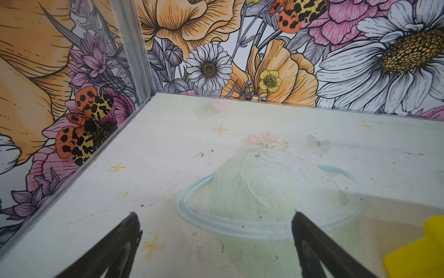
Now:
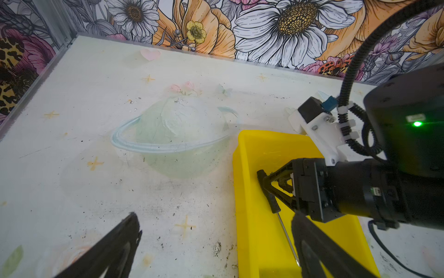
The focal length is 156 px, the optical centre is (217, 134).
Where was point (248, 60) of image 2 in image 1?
[334, 108]
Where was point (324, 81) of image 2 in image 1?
out of view
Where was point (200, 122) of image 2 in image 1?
[298, 188]
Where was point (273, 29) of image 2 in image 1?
[374, 68]
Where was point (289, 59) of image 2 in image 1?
[398, 103]
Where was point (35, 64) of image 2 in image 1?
[117, 118]
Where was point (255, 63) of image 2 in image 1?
[344, 110]
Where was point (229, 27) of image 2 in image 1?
[311, 71]
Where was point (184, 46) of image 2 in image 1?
[254, 96]
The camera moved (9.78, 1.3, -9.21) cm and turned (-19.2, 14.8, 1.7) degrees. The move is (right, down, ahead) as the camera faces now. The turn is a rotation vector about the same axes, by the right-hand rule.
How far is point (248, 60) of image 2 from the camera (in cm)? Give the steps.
Same point in image 1: (334, 108)
Lens distortion: small, but non-square pixels can throw off triangulation
Estimated depth ~ 55.6 cm
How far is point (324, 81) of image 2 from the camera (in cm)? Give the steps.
Same point in image 1: out of view, so can't triangulate
Estimated depth ~ 55.6 cm
